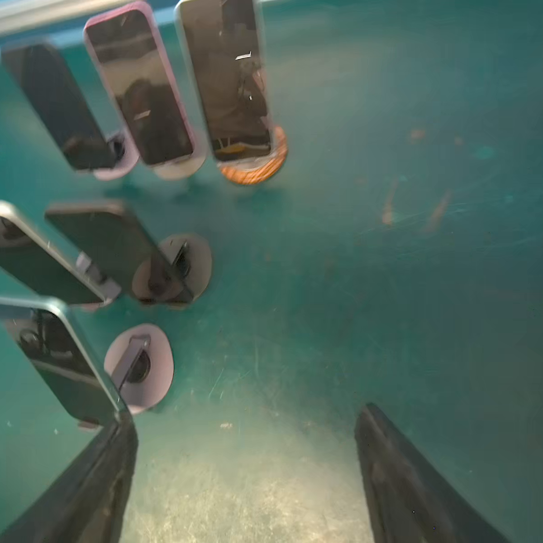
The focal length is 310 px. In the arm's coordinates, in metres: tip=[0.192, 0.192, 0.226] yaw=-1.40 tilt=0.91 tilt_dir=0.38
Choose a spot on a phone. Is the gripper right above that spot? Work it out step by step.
Phone: at (121, 35)
Going straight down, the gripper lands at: (297, 402)
Error right in the image: about -0.131 m
Error up in the image: about 0.311 m
Image right, in the arm's axes = (cos(yaw), sin(yaw)) = (cos(-1.40), sin(-1.40)) = (0.170, -0.985)
Image up, in the arm's axes = (-sin(yaw), cos(yaw)) = (0.985, 0.170)
Move = error right * image right + error up * image up = -0.131 * (0.170, -0.985) + 0.311 * (0.985, 0.170) = (0.284, 0.182) m
New position = tip + move = (0.192, 0.192) + (0.284, 0.182) = (0.476, 0.374) m
Length of the move = sqrt(0.284^2 + 0.182^2) = 0.337 m
Lined up (within 0.02 m)? 0.337 >= 0.02, so no
